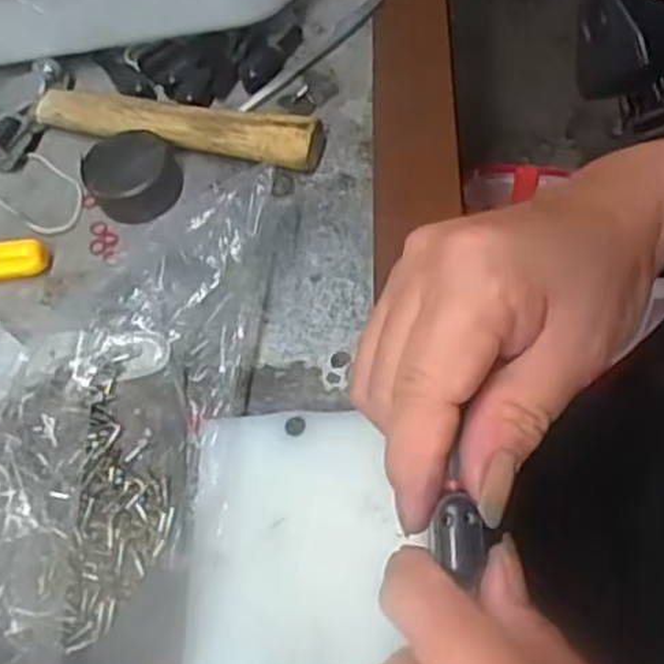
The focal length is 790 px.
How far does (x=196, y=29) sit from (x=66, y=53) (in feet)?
0.216

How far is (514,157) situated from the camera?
1.218 metres

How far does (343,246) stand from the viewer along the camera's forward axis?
0.344 metres

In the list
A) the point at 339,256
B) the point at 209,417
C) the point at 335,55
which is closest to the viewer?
the point at 209,417

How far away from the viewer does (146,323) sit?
33.7 centimetres

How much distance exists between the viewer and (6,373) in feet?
1.114

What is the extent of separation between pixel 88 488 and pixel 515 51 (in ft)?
4.476

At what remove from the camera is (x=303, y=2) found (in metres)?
0.426

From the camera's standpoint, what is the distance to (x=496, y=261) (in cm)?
19.8

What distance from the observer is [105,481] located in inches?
11.92

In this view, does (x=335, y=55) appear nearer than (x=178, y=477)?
No

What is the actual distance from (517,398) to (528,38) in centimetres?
141.1

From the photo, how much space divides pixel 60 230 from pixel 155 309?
0.240 ft

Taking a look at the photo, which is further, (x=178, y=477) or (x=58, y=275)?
(x=58, y=275)

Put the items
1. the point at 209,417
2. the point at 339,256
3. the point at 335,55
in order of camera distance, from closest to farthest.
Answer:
the point at 209,417, the point at 339,256, the point at 335,55

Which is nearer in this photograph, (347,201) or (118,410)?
(118,410)

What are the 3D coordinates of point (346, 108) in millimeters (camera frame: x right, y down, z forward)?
(9, -109, 386)

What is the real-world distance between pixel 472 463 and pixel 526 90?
1.218 meters

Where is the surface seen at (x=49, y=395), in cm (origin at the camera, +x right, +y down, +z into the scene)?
(-10.6, 2.4, 32.2)

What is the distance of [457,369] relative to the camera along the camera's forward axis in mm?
197

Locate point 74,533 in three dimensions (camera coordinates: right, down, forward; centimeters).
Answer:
(-8.7, 7.0, 29.2)

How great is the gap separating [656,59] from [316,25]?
8.69 inches

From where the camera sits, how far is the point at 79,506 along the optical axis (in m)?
0.296
